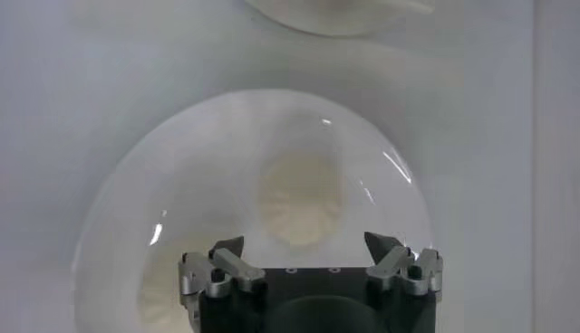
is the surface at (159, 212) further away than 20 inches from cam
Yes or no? no
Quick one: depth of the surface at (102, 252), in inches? Close to 8.7 inches.
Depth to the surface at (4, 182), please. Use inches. 8.6 inches from the camera.
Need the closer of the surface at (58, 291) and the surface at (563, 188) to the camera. The surface at (58, 291), it seems.
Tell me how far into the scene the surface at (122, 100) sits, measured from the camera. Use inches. It's roughly 9.6 inches from the lens.
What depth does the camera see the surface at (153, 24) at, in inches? About 9.9 inches.
